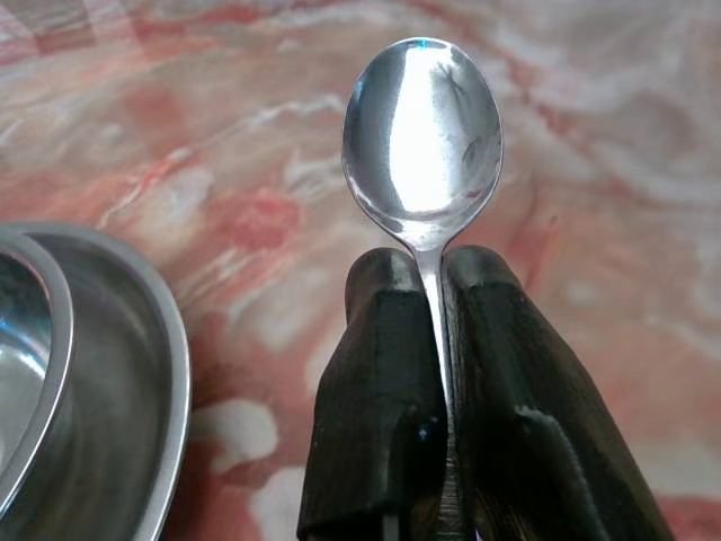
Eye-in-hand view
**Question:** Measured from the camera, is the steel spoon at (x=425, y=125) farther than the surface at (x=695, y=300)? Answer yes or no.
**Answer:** No

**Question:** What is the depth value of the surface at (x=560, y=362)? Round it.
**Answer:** 6 cm

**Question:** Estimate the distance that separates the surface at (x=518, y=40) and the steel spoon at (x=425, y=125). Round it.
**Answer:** 26 cm

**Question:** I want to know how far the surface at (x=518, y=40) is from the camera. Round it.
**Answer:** 32 cm

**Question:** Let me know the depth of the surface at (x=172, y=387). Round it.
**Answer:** 13 cm

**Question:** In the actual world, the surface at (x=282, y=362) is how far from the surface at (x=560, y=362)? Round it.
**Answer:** 12 cm

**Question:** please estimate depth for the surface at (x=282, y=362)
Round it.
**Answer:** 17 cm

